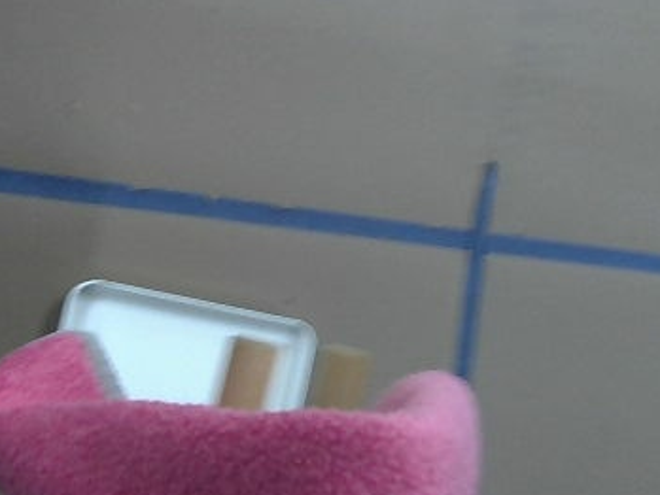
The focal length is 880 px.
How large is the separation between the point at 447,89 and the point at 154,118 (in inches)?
5.52

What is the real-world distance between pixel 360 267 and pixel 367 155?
0.167 feet

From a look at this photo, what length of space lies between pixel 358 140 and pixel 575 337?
154 mm

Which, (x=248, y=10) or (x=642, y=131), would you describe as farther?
(x=642, y=131)

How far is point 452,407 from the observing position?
162mm

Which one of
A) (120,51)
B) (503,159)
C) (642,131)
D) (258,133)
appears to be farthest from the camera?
(642,131)

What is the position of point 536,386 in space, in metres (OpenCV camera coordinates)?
(0.102, 0.069, 0.442)

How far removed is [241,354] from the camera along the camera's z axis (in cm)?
23.9

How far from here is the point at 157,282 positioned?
0.36 m

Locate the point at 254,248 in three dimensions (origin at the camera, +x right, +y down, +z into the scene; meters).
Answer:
(-0.033, 0.000, 0.382)

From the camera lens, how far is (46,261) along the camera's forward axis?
0.35 metres

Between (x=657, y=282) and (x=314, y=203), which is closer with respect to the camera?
(x=314, y=203)

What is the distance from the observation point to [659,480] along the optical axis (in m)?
0.47

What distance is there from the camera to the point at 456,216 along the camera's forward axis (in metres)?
0.42

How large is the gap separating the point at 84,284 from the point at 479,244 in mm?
188

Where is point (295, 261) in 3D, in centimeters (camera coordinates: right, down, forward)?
(-1.5, 0.6, 39.0)

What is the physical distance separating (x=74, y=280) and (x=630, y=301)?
0.926 feet

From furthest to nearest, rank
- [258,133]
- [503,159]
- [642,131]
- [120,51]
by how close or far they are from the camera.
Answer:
1. [642,131]
2. [503,159]
3. [258,133]
4. [120,51]

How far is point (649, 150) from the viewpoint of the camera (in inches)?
18.31

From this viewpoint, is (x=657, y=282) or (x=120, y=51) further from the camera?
(x=657, y=282)

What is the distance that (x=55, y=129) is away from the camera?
347mm

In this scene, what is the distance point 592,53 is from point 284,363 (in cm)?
22.1

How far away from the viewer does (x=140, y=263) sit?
1.188ft
